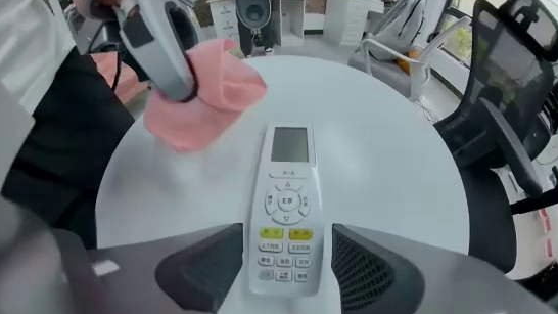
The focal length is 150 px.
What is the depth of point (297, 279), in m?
0.082
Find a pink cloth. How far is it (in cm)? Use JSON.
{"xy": [230, 85], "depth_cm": 10.5}
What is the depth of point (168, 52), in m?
0.079
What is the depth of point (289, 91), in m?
0.221
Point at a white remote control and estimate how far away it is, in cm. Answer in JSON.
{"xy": [286, 228], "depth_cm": 10.0}
